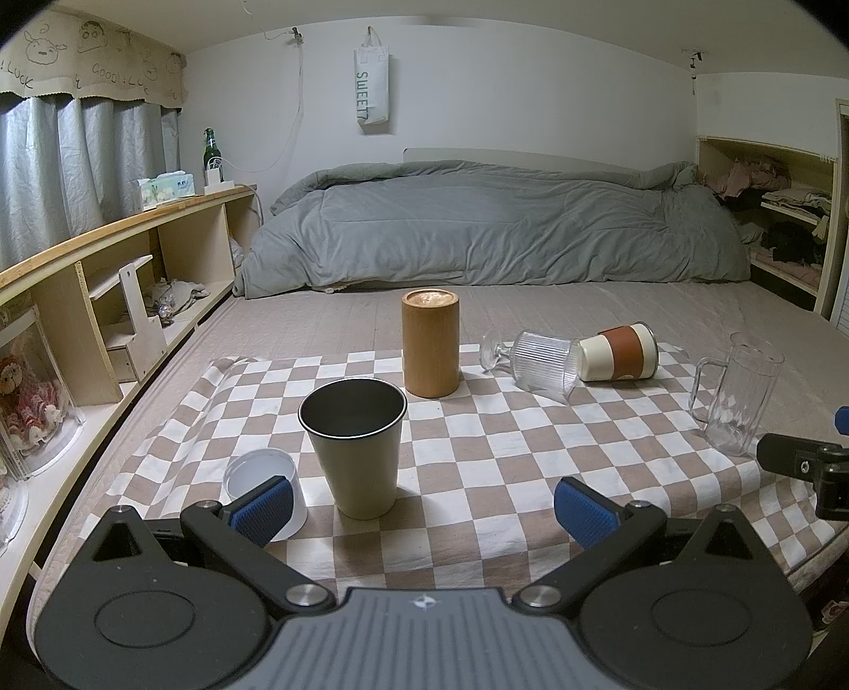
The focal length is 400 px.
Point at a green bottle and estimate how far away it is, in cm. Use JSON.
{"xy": [210, 156], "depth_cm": 109.0}
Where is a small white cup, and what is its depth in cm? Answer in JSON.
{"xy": [258, 465], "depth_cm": 31.9}
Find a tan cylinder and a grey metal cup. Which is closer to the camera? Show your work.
Tan cylinder: at (429, 312), depth ≈ 43.3 cm
Grey metal cup: at (349, 417), depth ≈ 32.7 cm
Depths: 32.7 < 43.3
Closer: grey metal cup
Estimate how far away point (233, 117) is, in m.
1.077
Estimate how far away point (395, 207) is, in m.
1.084
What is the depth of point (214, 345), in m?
0.748
